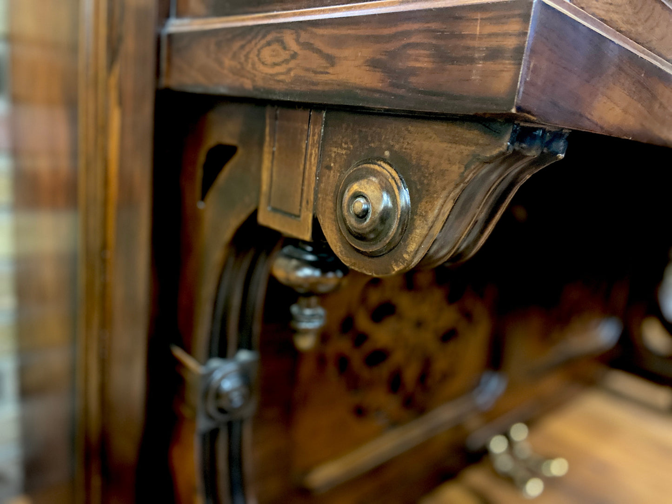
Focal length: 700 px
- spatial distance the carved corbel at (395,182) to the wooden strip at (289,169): 0.080 meters
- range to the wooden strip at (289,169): 0.359 meters
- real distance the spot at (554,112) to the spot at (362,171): 0.090 meters
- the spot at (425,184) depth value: 0.290 meters
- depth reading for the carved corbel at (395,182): 0.298 meters
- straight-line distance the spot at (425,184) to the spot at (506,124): 0.043 meters
